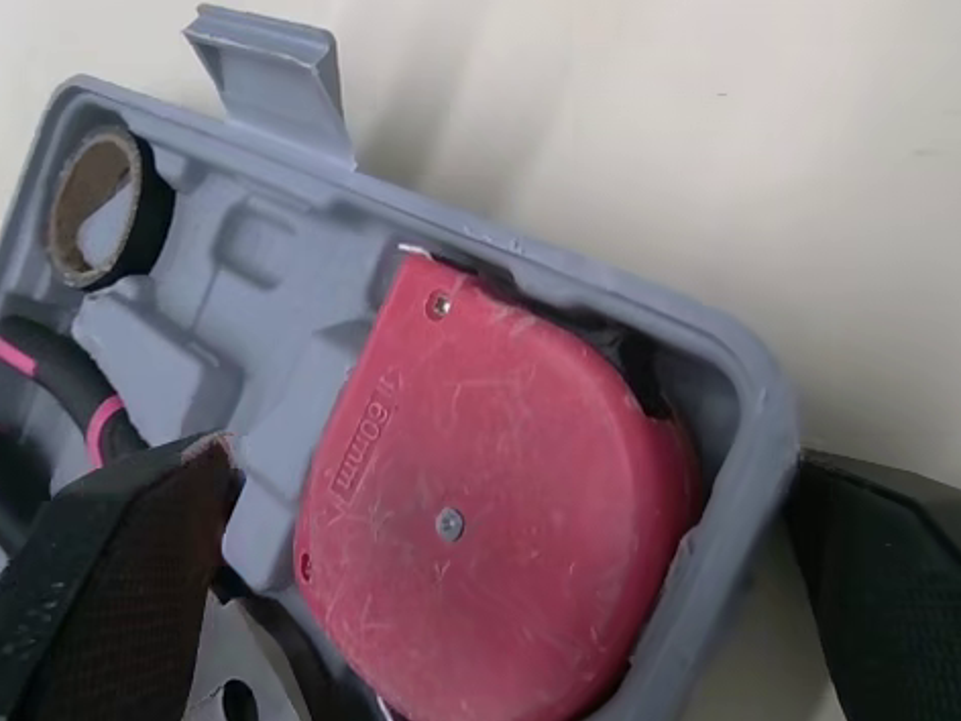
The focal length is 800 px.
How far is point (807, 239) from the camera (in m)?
0.099
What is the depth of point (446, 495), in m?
0.107
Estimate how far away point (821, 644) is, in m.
0.090
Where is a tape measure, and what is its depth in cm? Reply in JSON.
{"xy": [491, 493], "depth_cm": 10.3}
